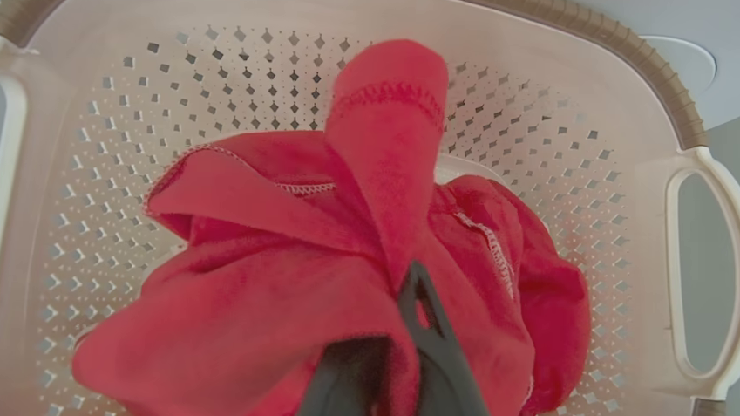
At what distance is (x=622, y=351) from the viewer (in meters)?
0.179

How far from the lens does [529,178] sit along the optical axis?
0.234 m

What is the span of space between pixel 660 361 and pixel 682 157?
84 millimetres

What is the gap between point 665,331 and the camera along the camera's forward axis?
163 mm

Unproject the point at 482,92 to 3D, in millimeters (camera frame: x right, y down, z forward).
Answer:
(61, -62, 226)

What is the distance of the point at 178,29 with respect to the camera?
20.3 cm

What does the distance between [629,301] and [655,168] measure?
5.9 centimetres

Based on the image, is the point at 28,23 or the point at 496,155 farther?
the point at 496,155

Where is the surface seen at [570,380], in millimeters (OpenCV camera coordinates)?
(93, 80, 191)

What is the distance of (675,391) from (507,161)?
0.138 meters

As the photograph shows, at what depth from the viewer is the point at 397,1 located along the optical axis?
183 mm

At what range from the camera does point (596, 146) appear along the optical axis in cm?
19.8

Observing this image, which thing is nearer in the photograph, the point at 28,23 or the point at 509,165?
the point at 28,23

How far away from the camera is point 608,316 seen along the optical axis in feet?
0.612

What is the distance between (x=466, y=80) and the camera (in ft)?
0.730

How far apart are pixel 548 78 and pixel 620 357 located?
5.25 inches

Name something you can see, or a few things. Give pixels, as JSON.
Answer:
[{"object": "clothes", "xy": [241, 330]}]

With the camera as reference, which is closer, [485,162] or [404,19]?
[404,19]
